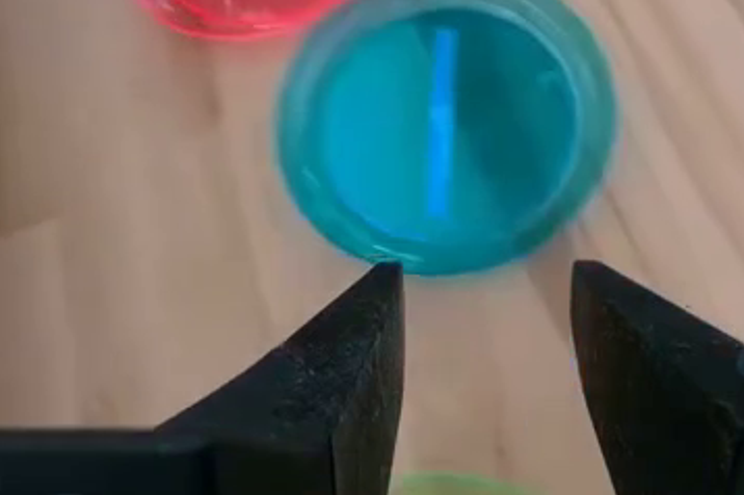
The remaining forward travel before the fingers are even with the cyan plate at pixel (447, 115) is 22.1 cm.
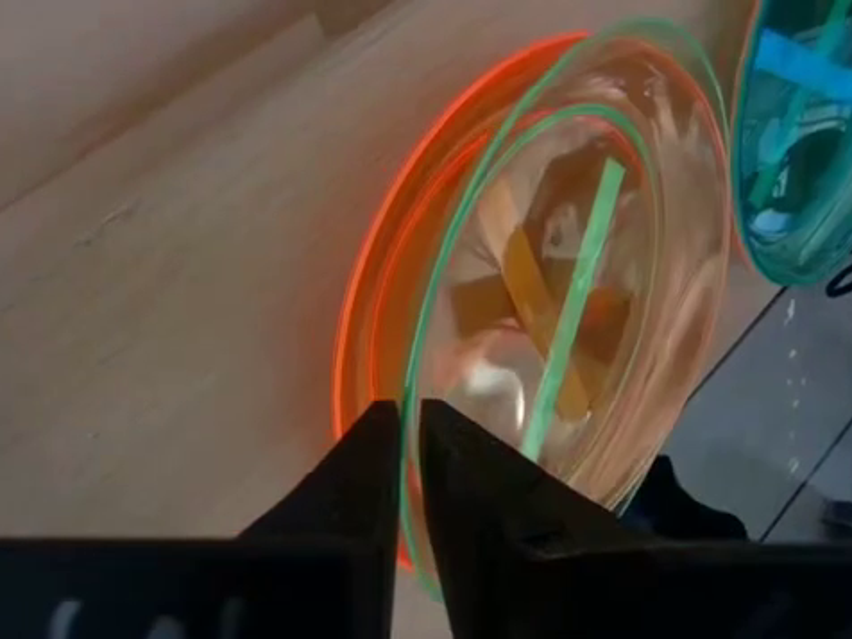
The remaining forward travel before the fingers are even with the green plate at pixel (571, 269) is 6.7 cm.
